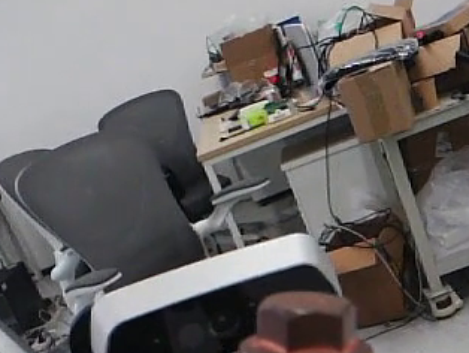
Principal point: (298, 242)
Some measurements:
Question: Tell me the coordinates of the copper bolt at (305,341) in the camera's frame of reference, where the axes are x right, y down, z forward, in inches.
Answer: [0.0, 0.5, 4.0]

